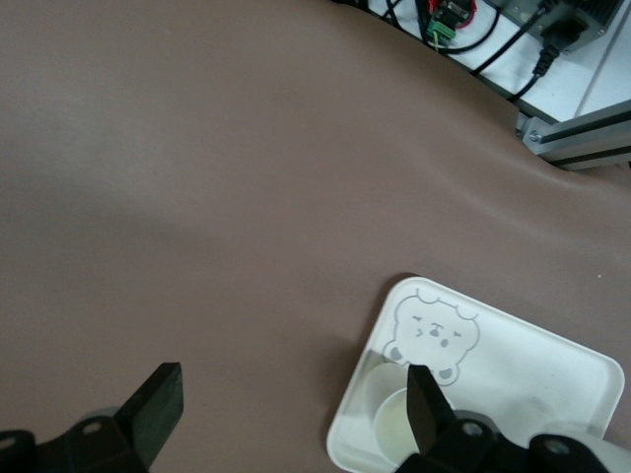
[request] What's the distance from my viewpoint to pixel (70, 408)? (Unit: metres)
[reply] 0.372m
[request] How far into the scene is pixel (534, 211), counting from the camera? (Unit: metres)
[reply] 0.428m
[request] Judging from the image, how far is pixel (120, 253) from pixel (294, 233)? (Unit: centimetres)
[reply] 17.1cm
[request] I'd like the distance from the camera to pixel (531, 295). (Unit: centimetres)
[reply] 43.2cm
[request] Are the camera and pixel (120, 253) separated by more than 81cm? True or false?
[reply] false
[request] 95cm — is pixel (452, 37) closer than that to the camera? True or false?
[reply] true
